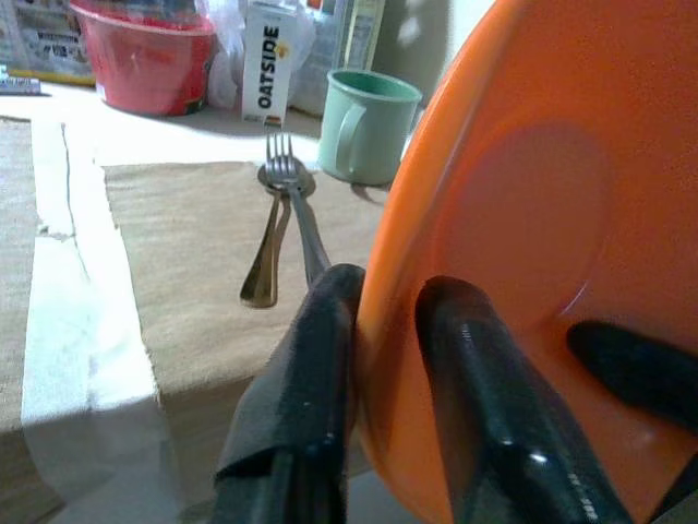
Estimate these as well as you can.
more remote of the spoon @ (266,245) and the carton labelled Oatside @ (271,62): The carton labelled Oatside.
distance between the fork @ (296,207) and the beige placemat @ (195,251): 4 in.
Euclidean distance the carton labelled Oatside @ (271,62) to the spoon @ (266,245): 9 in.
